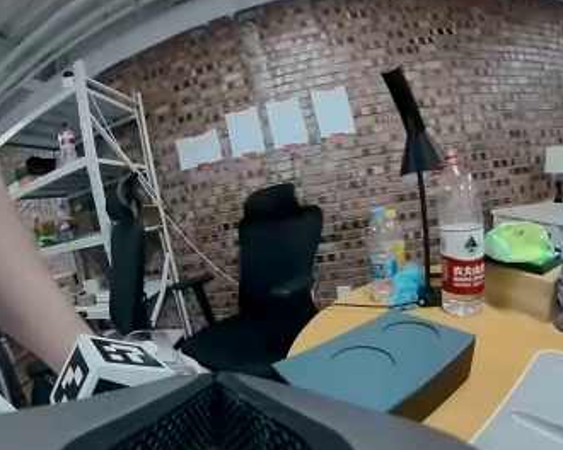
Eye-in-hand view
Who's closer to the camera, the spot at pixel x=142, y=103 or the spot at pixel x=53, y=232?
Answer: The spot at pixel x=53, y=232
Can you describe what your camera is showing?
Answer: A room with a brick wall, a black office chair, metal shelving, and a round-edged wooden table with various items on it.
In this image, is the box seen at x=383, y=357 over 0.2 m away from the camera?
Answer: Yes
how far the spot at pixel x=364, y=164 from the spot at pixel x=142, y=103
Answer: 1.57 m
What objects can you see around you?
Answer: Office chair, plastic bottles, black lamp, dark box, shelves, paper sheets
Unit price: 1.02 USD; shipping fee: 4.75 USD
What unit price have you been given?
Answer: 1.02 USD
The spot at pixel x=297, y=222: more than 2 m from the lens or not?
Answer: No
